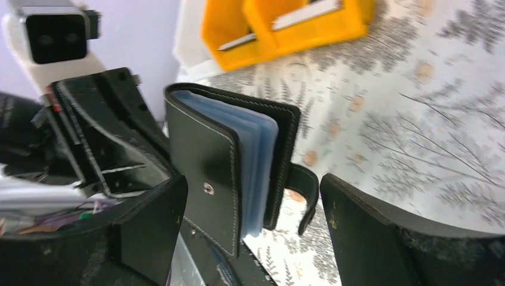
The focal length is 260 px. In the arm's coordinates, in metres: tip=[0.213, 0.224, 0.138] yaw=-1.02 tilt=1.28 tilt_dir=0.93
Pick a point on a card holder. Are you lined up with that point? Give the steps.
Card holder: pixel (207, 147)
Where the gripper would land if lowered vertically: (253, 177)
Error right in the image ~ -0.003 m
Error up in the image ~ 0.015 m
Image right, in the arm's axes = (cos(yaw), sin(yaw)) = (cos(-1.02), sin(-1.02)) = (0.523, -0.852)
Image up, in the arm's axes = (-sin(yaw), cos(yaw)) = (0.852, 0.523)
Move = error right * image right + error up * image up = -0.003 * (0.523, -0.852) + 0.015 * (0.852, 0.523) = (0.011, 0.010) m
Goal = tip + move = (0.213, 0.224) + (0.011, 0.010) = (0.224, 0.234) m
Length of the move = sqrt(0.011**2 + 0.010**2) = 0.015 m
Lined up (within 0.02 m)? 0.015 < 0.02, so yes
